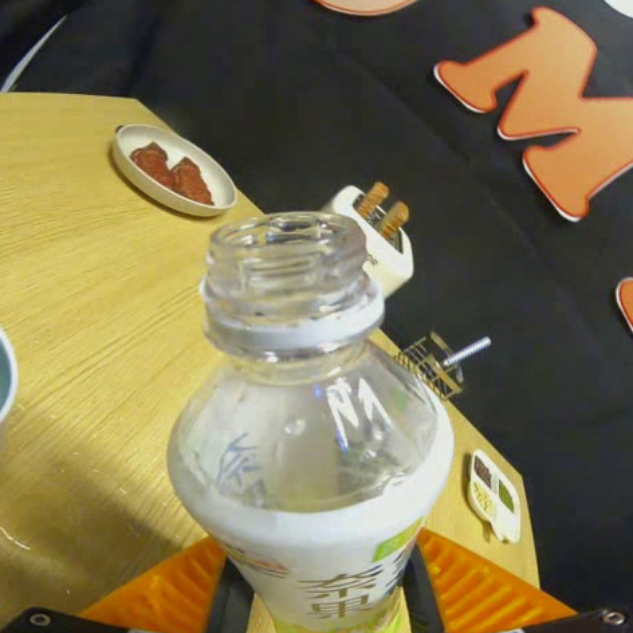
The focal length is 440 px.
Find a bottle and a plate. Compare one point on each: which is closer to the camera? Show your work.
Bottle: pixel (311, 441), depth ~ 8.1 cm
Plate: pixel (173, 170), depth ~ 55.0 cm
Compare the depths: 8.1 < 55.0
Closer to the camera: bottle
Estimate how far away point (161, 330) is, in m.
0.37
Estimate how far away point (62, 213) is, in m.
0.37
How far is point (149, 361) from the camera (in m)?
0.33
